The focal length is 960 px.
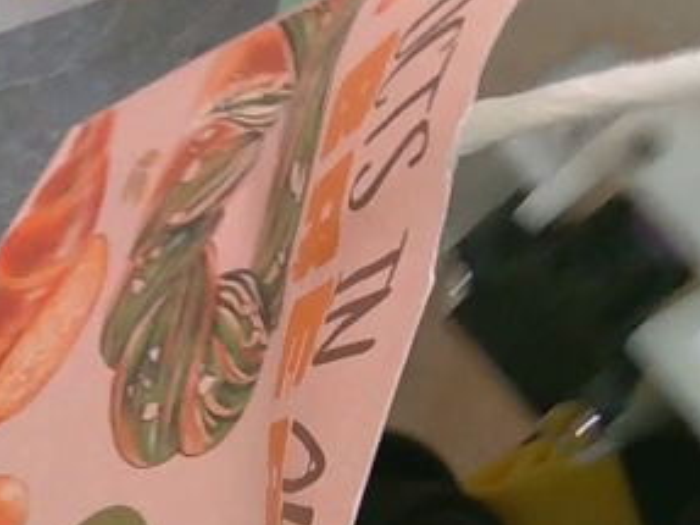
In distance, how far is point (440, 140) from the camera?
0.287 ft

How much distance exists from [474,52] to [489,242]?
0.02 metres

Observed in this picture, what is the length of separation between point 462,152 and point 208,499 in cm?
5.4

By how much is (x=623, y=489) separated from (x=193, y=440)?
0.240 feet

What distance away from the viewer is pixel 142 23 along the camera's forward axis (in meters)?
0.56

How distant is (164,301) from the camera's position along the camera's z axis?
0.484 feet

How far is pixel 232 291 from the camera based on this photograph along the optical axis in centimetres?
13.2

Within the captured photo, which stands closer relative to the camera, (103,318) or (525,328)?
(525,328)

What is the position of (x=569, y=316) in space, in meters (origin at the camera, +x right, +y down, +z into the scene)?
(0.022, 0.005, 0.097)

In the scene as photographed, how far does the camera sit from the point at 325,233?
9.8 centimetres

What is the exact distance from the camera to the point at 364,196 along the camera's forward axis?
94 millimetres

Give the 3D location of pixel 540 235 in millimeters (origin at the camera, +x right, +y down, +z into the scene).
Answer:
(19, -3, 97)

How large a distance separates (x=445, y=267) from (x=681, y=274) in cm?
2.6

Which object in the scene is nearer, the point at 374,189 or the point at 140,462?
the point at 374,189

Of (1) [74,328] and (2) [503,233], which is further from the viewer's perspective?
(1) [74,328]

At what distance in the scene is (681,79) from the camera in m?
0.08

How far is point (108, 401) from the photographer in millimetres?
146

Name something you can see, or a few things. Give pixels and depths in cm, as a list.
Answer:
- paper bag (210, 335): 13.3 cm
